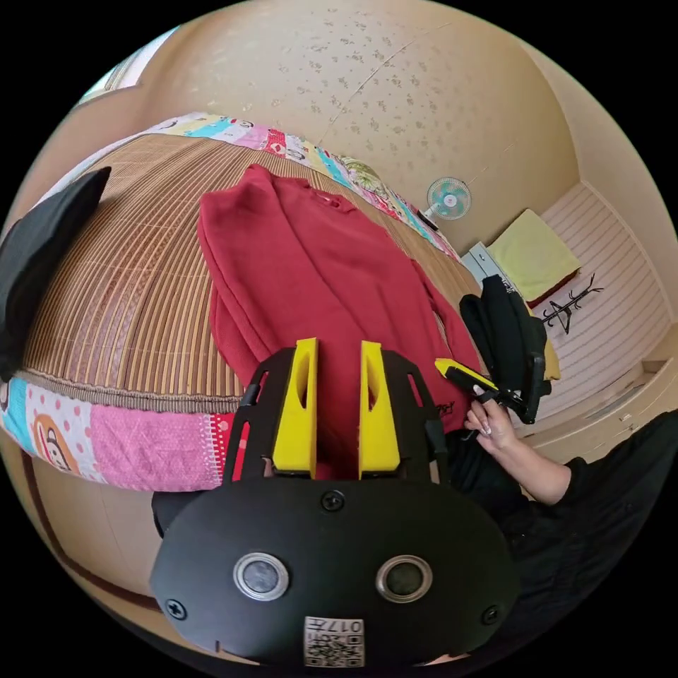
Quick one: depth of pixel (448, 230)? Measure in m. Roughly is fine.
1.93 m.
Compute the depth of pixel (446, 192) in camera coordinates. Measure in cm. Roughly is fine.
124 cm.
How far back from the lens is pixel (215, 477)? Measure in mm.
133 mm.
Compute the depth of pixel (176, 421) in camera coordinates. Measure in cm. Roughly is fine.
13 cm.
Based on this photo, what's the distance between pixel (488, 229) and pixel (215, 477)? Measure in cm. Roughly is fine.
316 cm.
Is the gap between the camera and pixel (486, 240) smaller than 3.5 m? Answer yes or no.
Yes.
